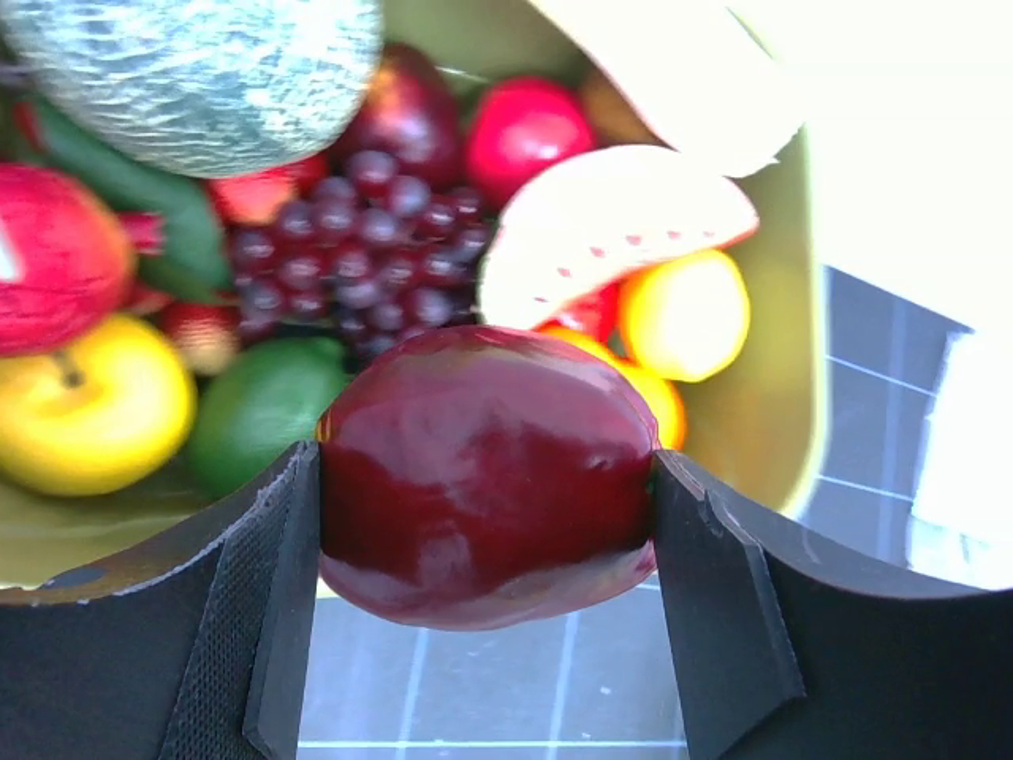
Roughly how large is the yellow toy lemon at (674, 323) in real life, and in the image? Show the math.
Real span ≈ 6.9 cm
Opposite edges: (622, 341), (747, 300)
Apparent span = √((747 - 622)² + (341 - 300)²) = 132 px
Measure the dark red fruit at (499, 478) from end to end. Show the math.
Real span ≈ 6.9 cm
Opposite edges: (323, 478), (648, 478)
Apparent span = 648 - 323 = 325 px
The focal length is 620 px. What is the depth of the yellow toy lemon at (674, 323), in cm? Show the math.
Depth = focal length × real span / apparent span = 620 × 6.9 / 132 = 32.4 cm
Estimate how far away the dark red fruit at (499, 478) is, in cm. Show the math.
Depth = focal length × real span / apparent span = 620 × 6.9 / 325 = 13.2 cm
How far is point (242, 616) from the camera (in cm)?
8.6
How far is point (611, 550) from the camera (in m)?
0.13
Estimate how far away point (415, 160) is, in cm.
30.6
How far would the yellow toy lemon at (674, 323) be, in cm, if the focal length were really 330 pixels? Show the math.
Depth = focal length × real span / apparent span = 330 × 6.9 / 132 = 17.2 cm
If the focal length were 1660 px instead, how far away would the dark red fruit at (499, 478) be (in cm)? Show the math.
Depth = focal length × real span / apparent span = 1660 × 6.9 / 325 = 35.2 cm
